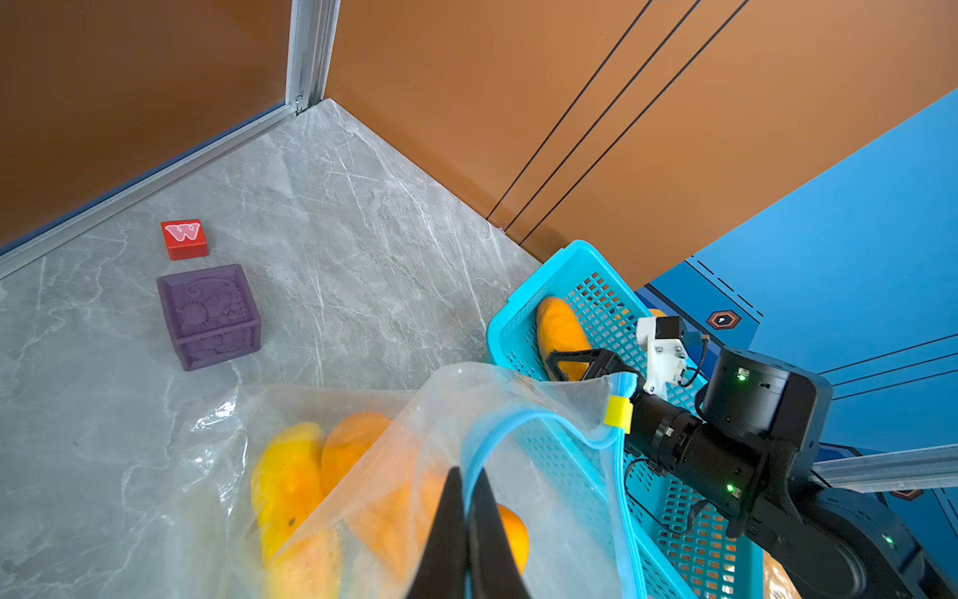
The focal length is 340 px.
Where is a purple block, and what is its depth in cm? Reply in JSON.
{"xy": [211, 313], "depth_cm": 25.4}
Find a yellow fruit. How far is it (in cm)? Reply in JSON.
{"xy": [557, 323], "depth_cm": 43.5}
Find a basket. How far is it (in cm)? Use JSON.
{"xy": [696, 564], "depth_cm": 35.7}
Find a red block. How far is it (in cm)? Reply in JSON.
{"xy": [184, 235], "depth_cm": 30.3}
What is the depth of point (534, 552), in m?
0.339
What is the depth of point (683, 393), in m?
0.467
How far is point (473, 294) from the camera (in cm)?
46.5
